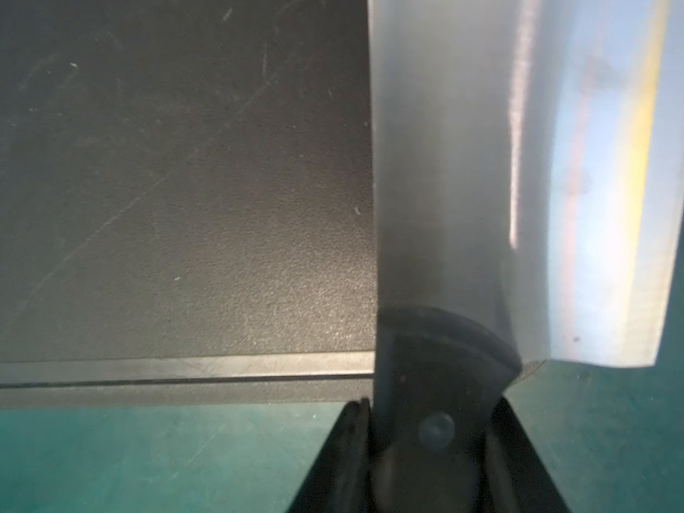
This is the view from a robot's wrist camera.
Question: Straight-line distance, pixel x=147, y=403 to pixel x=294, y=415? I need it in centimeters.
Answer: Around 6.2 centimetres, point to point.

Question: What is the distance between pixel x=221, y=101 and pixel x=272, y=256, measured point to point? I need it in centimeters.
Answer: About 5.4 centimetres.

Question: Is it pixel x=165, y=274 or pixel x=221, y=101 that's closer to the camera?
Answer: Pixel x=221, y=101 is closer.

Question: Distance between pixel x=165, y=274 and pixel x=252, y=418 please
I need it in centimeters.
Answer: Best guess: 6.5 centimetres.

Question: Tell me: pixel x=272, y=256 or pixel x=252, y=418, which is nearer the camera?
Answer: Should be pixel x=272, y=256.

